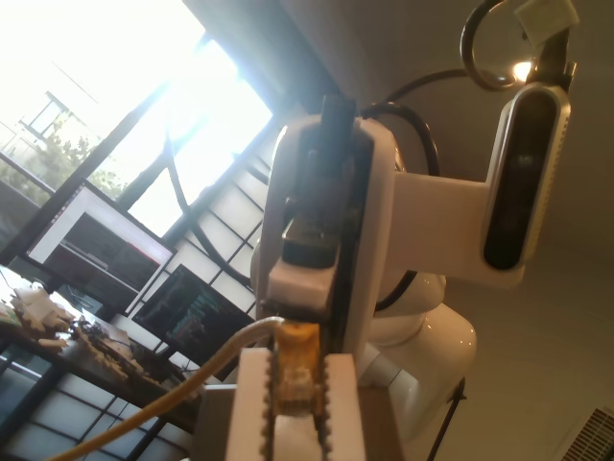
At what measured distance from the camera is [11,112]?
2.64m

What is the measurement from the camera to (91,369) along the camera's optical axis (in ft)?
6.28

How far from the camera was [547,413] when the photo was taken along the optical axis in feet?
9.48

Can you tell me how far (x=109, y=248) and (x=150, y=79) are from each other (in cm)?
100.7

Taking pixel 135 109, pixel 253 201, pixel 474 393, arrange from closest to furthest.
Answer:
1. pixel 135 109
2. pixel 474 393
3. pixel 253 201

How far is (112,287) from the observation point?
248.8 centimetres

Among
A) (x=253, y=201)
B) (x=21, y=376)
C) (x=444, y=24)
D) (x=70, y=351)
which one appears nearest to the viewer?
(x=70, y=351)

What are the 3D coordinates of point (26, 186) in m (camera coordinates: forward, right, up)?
(2.701, -1.289, 0.220)

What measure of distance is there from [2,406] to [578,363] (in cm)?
271.7

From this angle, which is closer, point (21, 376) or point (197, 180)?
point (21, 376)

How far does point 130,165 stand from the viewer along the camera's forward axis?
2920 millimetres

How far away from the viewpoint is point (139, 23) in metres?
2.92

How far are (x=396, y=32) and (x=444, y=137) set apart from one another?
0.81m

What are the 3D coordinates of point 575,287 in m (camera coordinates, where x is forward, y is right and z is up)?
(3.236, 1.463, -0.288)

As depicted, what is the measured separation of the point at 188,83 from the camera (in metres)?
3.11

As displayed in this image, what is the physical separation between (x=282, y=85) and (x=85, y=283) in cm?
157.3

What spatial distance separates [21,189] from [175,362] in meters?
1.05

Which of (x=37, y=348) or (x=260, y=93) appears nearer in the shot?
(x=37, y=348)

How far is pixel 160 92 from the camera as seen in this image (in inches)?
118.18

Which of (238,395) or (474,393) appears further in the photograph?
(474,393)

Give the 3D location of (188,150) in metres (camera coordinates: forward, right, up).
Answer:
(3.163, -0.646, 0.456)

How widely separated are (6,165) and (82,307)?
31.14 inches

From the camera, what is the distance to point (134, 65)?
9.653ft
